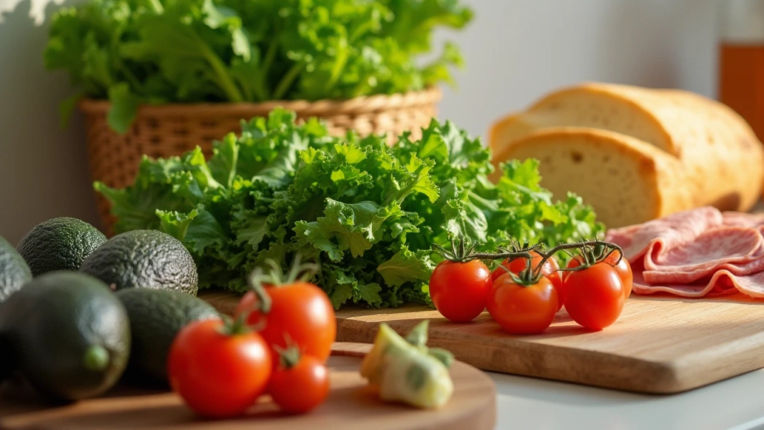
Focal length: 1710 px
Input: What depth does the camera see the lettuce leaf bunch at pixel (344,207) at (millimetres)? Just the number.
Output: 929
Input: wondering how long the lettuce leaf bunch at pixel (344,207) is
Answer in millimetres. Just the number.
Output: 284
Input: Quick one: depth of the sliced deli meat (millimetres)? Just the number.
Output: 1027
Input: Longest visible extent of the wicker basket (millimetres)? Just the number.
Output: 227
